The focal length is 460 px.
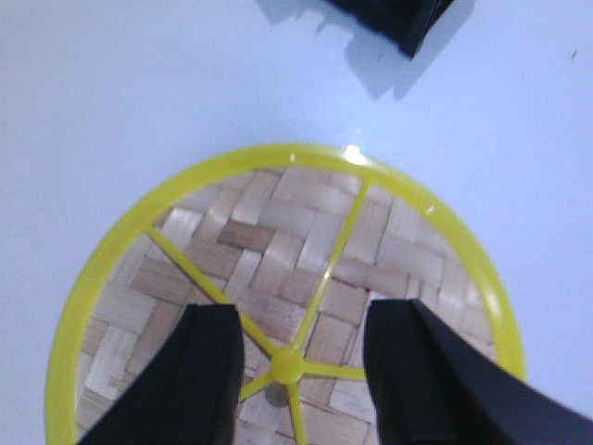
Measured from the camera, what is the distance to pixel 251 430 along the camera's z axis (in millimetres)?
180

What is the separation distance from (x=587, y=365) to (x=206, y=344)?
0.352m

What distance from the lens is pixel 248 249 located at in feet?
0.679

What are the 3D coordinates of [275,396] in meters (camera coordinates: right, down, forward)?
(-0.007, 0.074, 0.184)

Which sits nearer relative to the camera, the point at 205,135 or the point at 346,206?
the point at 346,206

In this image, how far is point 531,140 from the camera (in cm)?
39.2

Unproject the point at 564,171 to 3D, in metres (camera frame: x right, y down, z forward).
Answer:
(0.226, -0.033, 0.385)

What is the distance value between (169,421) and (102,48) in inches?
15.98

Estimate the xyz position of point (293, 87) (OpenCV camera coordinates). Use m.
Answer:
(0.000, -0.109, 0.401)

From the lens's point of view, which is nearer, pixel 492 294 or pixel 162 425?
pixel 162 425

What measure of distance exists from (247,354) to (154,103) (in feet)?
0.899

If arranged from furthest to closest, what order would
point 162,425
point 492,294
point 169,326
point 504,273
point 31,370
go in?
point 504,273 > point 31,370 > point 492,294 > point 169,326 > point 162,425

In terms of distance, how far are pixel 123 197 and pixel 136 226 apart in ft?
0.537

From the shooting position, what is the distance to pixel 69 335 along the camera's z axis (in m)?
0.206

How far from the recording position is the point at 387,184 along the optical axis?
226mm

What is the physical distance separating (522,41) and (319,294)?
0.352m

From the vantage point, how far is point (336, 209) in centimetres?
21.6

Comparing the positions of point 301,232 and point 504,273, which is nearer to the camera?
point 301,232

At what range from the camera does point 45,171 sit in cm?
37.4

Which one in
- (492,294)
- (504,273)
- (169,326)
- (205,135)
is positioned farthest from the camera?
(205,135)

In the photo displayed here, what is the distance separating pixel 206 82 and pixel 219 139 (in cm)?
5.6

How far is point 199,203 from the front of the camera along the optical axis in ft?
0.720

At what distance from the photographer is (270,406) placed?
183mm
